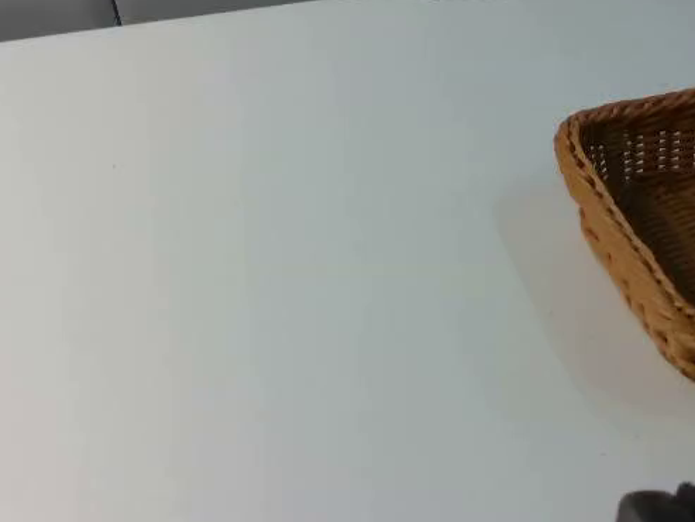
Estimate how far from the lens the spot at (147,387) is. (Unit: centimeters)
46.1 cm.
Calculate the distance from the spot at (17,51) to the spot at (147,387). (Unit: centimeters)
36.5 cm.
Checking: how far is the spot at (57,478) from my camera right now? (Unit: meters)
0.423 m.
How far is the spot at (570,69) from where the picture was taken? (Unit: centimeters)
63.9 cm.
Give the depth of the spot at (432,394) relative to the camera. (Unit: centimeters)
44.7 cm.
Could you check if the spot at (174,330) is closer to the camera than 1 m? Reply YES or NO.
YES.
